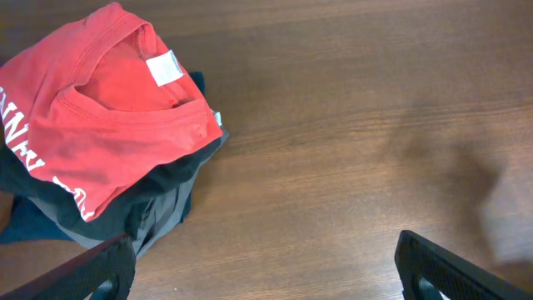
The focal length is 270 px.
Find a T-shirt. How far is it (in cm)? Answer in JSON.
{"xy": [106, 113], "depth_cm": 29.9}
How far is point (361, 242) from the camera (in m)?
0.434
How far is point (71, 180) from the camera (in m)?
0.292
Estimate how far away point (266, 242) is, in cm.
43.1
